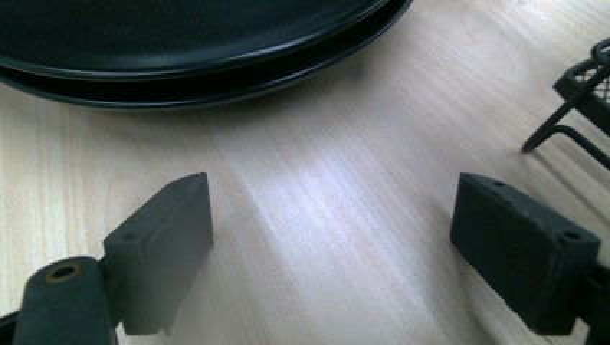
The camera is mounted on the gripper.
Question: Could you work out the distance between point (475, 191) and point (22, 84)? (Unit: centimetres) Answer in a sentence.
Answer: Taking depth into account, point (475, 191) and point (22, 84) are 13.6 cm apart.

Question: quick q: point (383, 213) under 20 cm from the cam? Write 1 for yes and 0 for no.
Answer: 1

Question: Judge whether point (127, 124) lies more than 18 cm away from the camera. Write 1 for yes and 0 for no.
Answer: 0

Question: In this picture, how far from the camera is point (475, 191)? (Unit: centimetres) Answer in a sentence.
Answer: The depth of point (475, 191) is 7.8 cm.

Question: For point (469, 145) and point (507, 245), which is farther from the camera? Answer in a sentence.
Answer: Between point (507, 245) and point (469, 145), the one that lies farther from the camera is point (469, 145).

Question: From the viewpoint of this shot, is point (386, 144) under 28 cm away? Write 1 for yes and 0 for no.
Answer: 1

